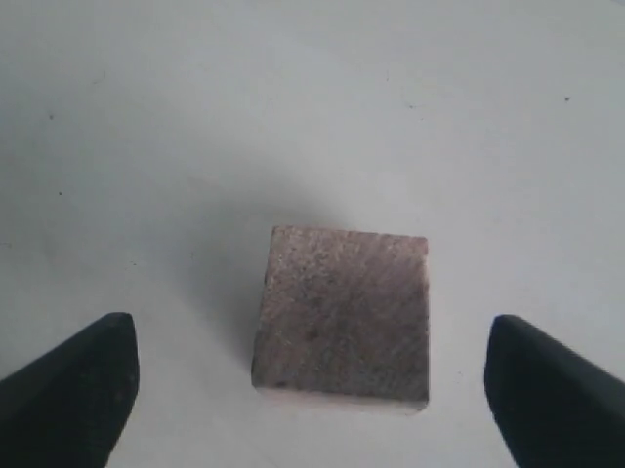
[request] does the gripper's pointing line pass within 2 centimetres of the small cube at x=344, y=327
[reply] Yes.
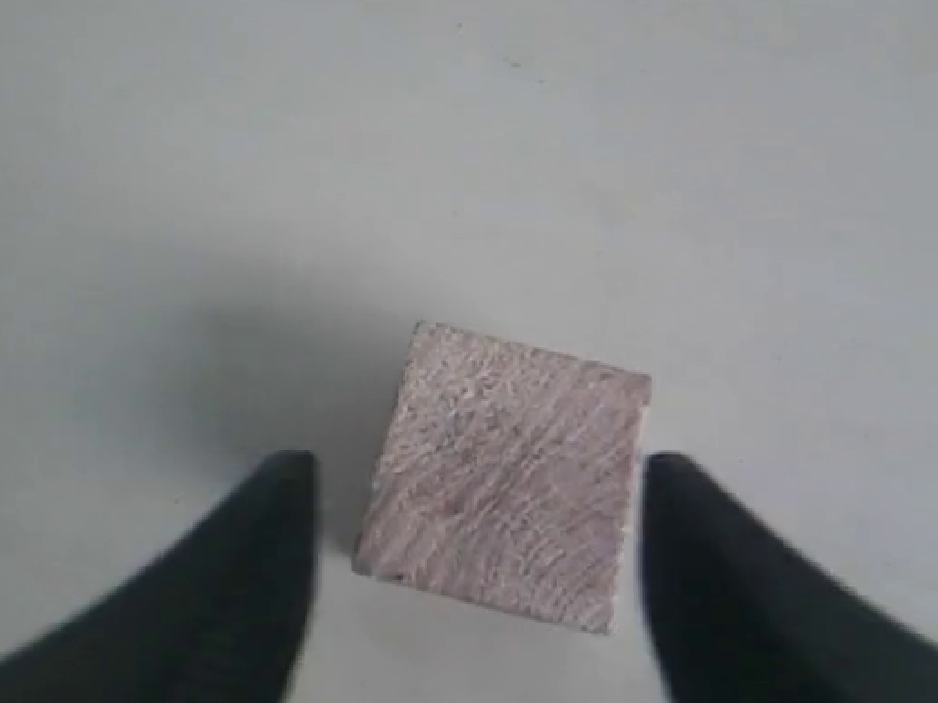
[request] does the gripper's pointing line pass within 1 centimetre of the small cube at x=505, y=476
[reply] No.
